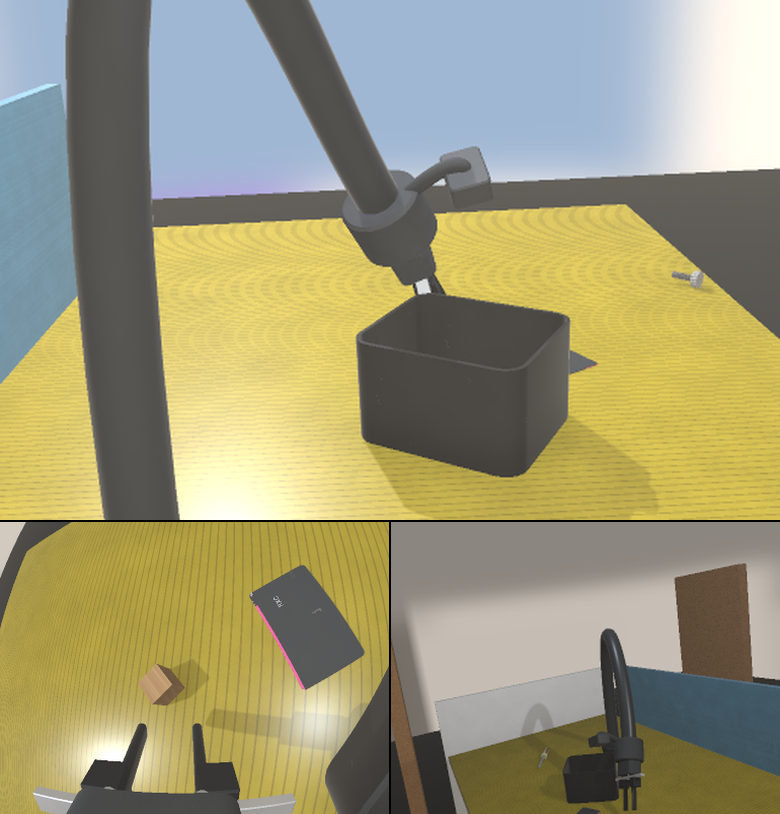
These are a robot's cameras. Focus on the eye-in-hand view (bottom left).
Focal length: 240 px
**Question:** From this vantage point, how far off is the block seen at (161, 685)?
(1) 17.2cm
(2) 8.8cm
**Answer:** 1

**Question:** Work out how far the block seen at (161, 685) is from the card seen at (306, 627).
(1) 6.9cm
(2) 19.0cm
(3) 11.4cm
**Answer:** 3

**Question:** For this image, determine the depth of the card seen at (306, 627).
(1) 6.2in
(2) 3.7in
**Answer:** 1

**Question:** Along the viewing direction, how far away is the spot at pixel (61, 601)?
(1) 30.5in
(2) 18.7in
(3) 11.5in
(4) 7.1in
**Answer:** 3

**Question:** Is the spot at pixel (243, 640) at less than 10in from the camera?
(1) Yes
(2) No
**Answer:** 1

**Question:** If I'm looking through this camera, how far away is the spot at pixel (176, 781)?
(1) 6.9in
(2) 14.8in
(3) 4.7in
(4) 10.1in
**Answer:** 1

